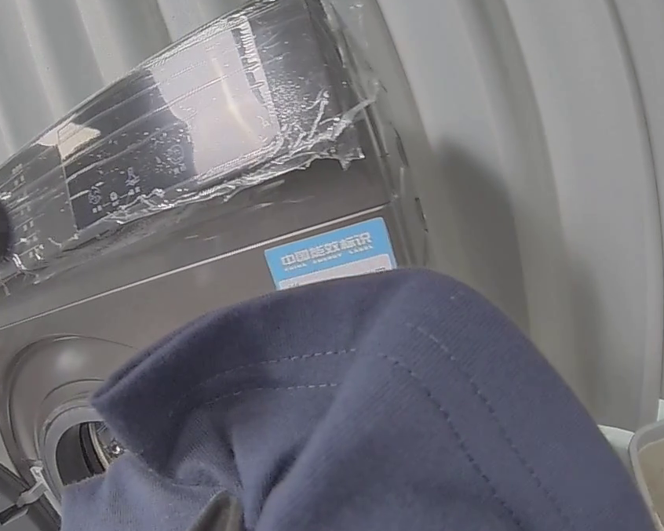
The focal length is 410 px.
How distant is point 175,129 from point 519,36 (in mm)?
718

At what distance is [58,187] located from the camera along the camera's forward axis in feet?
0.768

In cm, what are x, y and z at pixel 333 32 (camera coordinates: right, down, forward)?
(0.3, -11.6, 18.9)

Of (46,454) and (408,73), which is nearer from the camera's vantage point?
(46,454)

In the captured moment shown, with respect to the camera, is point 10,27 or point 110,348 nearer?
point 110,348

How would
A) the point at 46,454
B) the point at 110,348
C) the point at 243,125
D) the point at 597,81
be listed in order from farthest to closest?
the point at 597,81 → the point at 46,454 → the point at 110,348 → the point at 243,125

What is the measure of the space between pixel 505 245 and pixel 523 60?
339 millimetres

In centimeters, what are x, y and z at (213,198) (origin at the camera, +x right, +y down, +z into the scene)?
(-6.3, -3.7, 21.0)

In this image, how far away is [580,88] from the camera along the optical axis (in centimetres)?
63.7

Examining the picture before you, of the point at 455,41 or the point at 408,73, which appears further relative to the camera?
the point at 408,73

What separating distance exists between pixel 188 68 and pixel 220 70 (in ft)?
0.068

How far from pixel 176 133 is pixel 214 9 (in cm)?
61.8

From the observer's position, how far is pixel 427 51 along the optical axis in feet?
2.198

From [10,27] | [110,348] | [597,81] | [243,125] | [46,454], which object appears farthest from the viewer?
[10,27]

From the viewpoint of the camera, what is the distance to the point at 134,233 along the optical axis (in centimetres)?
22.8

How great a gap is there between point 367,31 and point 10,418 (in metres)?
0.794

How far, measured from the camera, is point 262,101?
191mm

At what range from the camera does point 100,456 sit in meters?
0.447

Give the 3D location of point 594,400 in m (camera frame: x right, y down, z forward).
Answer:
(0.599, 0.295, 0.824)

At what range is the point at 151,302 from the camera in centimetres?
24.7

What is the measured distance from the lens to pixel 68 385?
0.316 meters

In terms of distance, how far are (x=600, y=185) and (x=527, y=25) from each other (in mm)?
313

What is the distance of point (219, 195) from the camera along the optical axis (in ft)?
0.675
